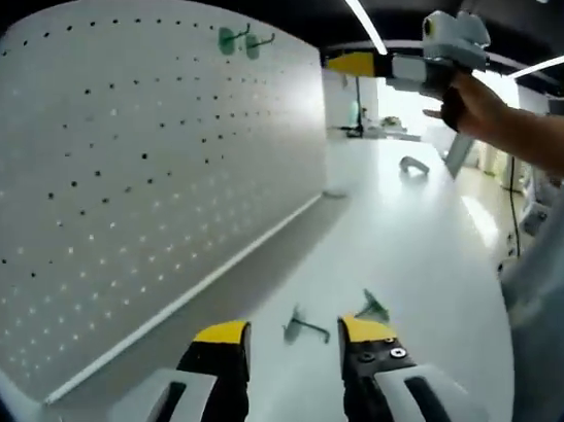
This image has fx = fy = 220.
1. Using depth, how far is the point at (264,236) from the point at (346,42)?
512.4 cm
2. What's the z-distance of the point at (420,323) from the camera?
17.0 cm
3. Now find how far the point at (227,148) is from the point at (353,68).
17.8 cm
